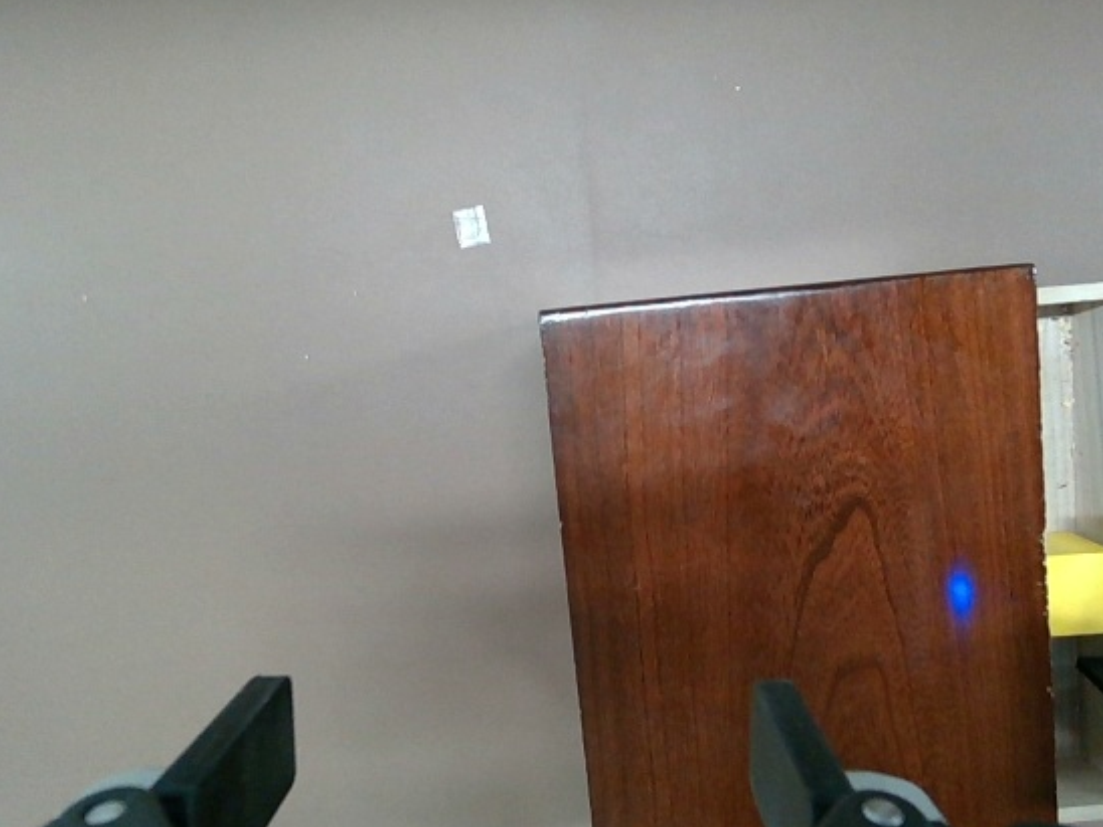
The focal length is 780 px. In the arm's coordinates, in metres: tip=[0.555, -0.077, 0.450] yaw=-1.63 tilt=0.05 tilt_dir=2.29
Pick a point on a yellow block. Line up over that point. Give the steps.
Yellow block: pixel (1083, 570)
Going straight down, the gripper lands at: (570, 464)
Gap right in the image ~ 0.298 m
Gap up in the image ~ -0.077 m
Image right, in the arm's axes = (cos(yaw), sin(yaw)) = (cos(-1.63), sin(-1.63)) = (-0.059, -0.998)
Image up, in the arm's axes = (-sin(yaw), cos(yaw)) = (0.998, -0.059)
Move = gap right * image right + gap up * image up = 0.298 * (-0.059, -0.998) + (-0.077) * (0.998, -0.059) = (-0.094, -0.293) m
Target = tip + move = (0.555, -0.077) + (-0.094, -0.293) = (0.461, -0.370) m
Distance to move = sqrt((-0.094)**2 + (-0.293)**2) = 0.308 m
Lined up before moving (within 0.02 m)? 0.308 >= 0.02, so no
